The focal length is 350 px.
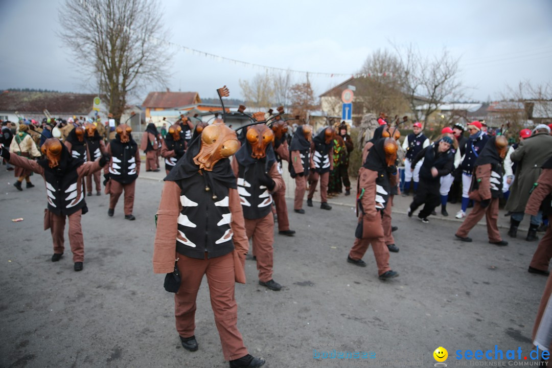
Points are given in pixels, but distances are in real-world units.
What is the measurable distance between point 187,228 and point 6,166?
51.3 ft

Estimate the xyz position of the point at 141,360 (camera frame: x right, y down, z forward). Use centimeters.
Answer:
(-116, 152, 306)

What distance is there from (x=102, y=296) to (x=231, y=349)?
2.12 metres

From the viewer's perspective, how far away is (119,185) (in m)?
7.48

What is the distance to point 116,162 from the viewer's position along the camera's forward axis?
7.32 m

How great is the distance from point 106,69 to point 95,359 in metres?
26.8

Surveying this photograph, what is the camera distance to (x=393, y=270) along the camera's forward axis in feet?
16.5

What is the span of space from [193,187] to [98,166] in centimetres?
276

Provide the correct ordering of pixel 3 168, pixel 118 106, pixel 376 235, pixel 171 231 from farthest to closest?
pixel 118 106 > pixel 3 168 > pixel 376 235 > pixel 171 231

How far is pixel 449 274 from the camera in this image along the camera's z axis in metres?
5.14

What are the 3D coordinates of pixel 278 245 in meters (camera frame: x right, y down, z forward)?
(0.04, 1.07, 6.23)

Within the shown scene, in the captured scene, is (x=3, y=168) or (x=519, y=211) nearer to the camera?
(x=519, y=211)

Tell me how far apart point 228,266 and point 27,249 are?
4420 mm

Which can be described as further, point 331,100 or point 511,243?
point 331,100

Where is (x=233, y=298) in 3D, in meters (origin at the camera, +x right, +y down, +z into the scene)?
(-0.36, 0.95, 2.95)

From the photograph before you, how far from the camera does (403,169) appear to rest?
34.7 ft

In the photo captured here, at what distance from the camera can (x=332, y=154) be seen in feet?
29.2

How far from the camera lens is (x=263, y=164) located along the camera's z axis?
462 centimetres

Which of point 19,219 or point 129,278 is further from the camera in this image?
point 19,219

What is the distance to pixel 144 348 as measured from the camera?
10.6 feet

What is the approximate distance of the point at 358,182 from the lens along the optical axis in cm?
519

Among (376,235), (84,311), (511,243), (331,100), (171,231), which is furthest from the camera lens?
(331,100)

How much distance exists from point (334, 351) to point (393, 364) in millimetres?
517
